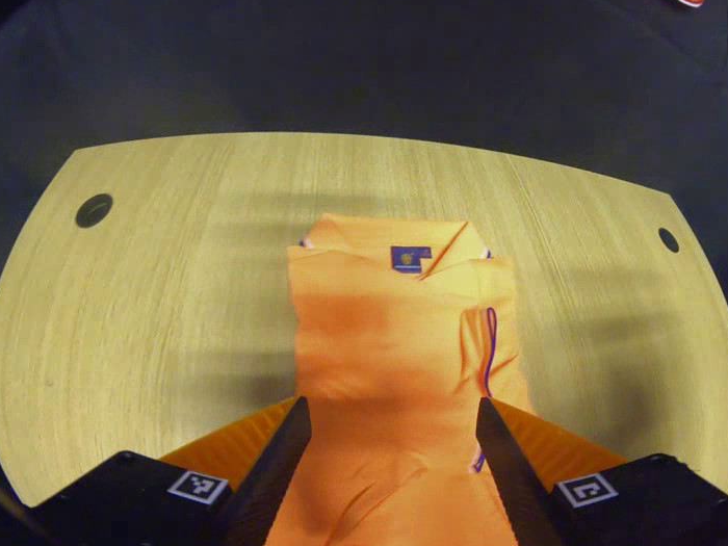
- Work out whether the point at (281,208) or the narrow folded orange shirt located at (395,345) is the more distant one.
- The point at (281,208)
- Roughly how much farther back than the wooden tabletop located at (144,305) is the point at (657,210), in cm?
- 14 centimetres
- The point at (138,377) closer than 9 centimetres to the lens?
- No
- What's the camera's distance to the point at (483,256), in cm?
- 32 centimetres
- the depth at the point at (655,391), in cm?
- 24 centimetres
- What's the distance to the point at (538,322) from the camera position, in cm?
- 29 centimetres
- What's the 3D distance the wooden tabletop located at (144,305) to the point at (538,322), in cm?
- 39 centimetres
